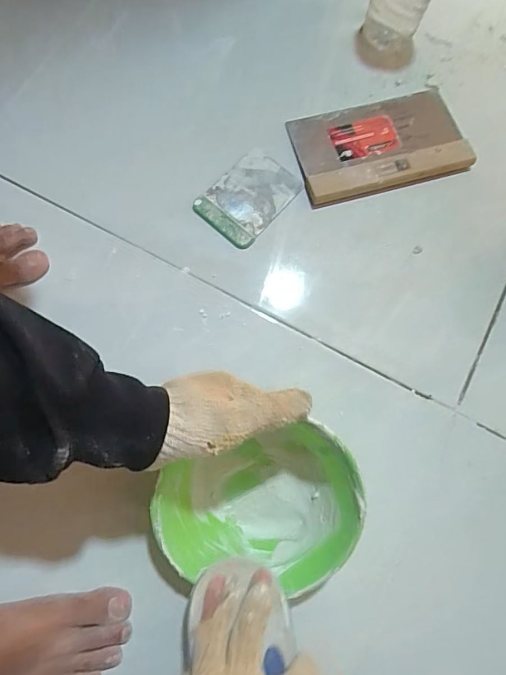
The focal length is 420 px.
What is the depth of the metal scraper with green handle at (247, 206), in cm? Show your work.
Opposite edges: (278, 162), (215, 230)
Real size ≈ 10.6 cm
Size in pixels = √((278 − 215)² + (230 − 162)²) = 93 px
Depth = focal length × real size / size in pixels = 420 × 10.6 / 93 = 47.9 cm
